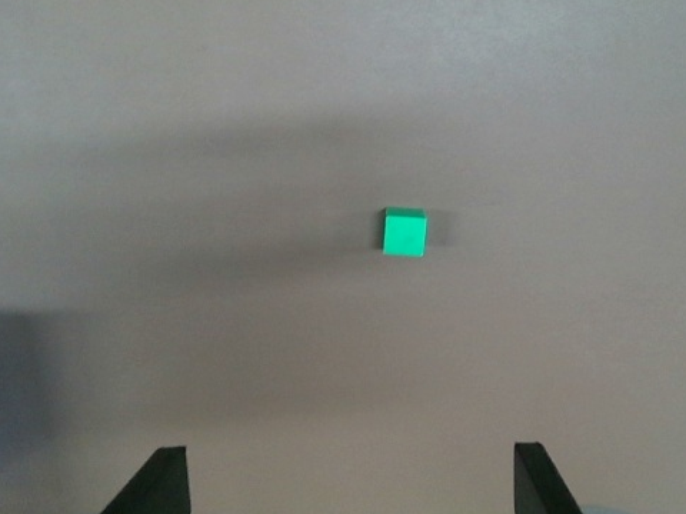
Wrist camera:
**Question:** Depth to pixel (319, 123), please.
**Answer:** 19.4 in.

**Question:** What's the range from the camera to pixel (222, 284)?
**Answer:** 21.7 in.

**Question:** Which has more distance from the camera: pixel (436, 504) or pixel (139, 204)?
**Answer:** Pixel (436, 504).

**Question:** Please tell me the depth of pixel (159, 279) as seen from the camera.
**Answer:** 21.9 in.

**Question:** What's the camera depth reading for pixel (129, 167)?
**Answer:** 20.5 in.

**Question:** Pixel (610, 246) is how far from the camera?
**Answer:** 19.8 in.

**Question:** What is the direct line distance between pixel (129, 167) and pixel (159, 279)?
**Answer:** 4.3 in.

